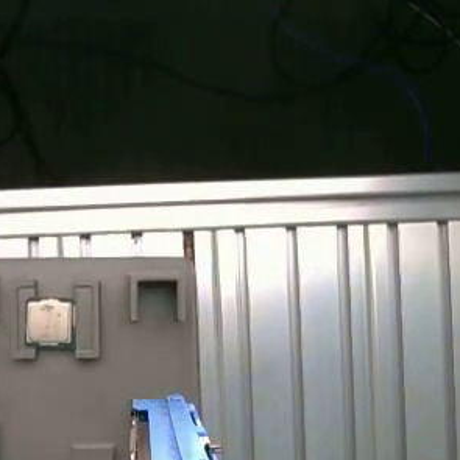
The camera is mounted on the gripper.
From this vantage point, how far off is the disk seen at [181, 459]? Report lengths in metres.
The disk seen at [181, 459] has a depth from the camera of 0.155 metres.
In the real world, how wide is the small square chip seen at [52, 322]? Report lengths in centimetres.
A gripper closing on the small square chip seen at [52, 322] needs an opening of about 3.5 centimetres.
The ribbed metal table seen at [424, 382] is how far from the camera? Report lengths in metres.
Looking through the camera, the ribbed metal table seen at [424, 382] is about 0.481 metres away.
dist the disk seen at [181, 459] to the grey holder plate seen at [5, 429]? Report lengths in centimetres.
Between the disk seen at [181, 459] and the grey holder plate seen at [5, 429], the distance is 33.7 centimetres.
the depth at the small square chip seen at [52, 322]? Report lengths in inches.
Seen from the camera, the small square chip seen at [52, 322] lies at a depth of 17.9 inches.
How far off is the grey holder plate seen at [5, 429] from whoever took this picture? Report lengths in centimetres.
The range from the camera to the grey holder plate seen at [5, 429] is 46.6 centimetres.
